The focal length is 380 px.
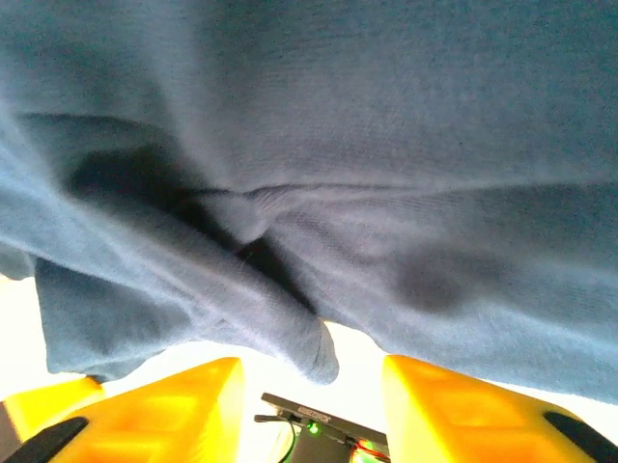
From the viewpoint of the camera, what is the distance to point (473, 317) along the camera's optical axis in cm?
8.5

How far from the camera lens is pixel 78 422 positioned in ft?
0.203

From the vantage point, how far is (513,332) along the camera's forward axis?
0.278 ft

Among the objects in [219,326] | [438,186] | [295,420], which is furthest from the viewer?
[295,420]

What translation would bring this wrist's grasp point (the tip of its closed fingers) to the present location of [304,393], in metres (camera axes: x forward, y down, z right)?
(0.254, 0.112, -0.001)

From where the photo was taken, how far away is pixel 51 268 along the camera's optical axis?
5.96 inches

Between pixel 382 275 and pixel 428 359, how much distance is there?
0.111 feet

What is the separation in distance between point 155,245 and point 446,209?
0.064 m

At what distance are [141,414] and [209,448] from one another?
15 mm

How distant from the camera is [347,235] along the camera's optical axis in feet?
0.269

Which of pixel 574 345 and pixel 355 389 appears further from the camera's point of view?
pixel 355 389

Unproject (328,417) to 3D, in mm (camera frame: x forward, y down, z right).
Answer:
(401, 196, 26)

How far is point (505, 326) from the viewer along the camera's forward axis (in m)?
0.084

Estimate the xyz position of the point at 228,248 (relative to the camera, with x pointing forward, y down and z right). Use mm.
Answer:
(94, 4, -19)

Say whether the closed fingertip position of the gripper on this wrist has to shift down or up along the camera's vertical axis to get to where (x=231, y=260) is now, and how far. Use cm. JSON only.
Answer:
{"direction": "up", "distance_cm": 2.8}

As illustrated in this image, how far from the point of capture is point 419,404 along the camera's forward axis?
6.5cm

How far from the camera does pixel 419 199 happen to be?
0.067 meters

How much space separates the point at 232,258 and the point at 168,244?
16 millimetres

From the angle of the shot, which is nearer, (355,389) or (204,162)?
(204,162)

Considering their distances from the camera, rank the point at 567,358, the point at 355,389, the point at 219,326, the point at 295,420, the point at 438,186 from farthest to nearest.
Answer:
1. the point at 295,420
2. the point at 355,389
3. the point at 219,326
4. the point at 567,358
5. the point at 438,186

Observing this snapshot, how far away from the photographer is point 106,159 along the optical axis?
0.264 ft

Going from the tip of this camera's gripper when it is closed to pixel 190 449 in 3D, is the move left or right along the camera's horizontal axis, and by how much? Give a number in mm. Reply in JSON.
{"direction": "left", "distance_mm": 18}

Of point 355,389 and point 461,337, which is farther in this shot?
point 355,389

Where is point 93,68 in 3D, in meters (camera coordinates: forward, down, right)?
(0.067, -0.029, -0.037)

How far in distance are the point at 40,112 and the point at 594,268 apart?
105 millimetres

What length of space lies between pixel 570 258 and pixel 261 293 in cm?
6.8

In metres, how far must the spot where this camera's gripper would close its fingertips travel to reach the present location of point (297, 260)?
0.028
